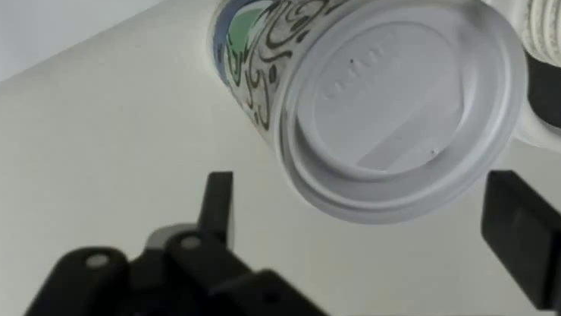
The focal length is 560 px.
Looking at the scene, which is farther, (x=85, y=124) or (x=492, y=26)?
(x=85, y=124)

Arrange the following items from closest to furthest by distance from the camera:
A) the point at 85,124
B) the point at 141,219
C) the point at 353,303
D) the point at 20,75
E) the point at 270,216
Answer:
the point at 20,75 < the point at 85,124 < the point at 141,219 < the point at 270,216 < the point at 353,303

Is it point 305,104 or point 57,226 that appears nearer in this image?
point 305,104

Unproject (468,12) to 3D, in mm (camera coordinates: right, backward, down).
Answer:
(63, -187, -49)

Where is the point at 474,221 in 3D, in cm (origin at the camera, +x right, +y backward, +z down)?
(15.4, -45.3, 5.0)

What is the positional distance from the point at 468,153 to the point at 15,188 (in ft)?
0.69

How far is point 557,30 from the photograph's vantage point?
32.8 centimetres

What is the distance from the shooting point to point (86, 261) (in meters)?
0.11

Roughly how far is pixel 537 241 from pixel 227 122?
200mm

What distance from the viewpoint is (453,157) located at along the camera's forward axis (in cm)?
21.1

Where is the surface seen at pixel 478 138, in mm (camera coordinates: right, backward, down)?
(73, -208, -7)

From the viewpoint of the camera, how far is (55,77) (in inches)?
10.15

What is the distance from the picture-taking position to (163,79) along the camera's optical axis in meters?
0.28

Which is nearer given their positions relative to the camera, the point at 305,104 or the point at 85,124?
the point at 305,104

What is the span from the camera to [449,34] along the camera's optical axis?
193 millimetres

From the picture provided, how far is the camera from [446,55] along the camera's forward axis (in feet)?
0.65

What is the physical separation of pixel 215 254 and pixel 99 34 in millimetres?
177

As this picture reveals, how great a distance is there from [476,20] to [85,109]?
0.18m

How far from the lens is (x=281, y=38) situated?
0.20 m

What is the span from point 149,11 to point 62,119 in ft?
0.22

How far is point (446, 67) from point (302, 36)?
0.182 feet

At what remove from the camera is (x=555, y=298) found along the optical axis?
0.440 ft

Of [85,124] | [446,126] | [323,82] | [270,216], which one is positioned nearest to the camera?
[323,82]
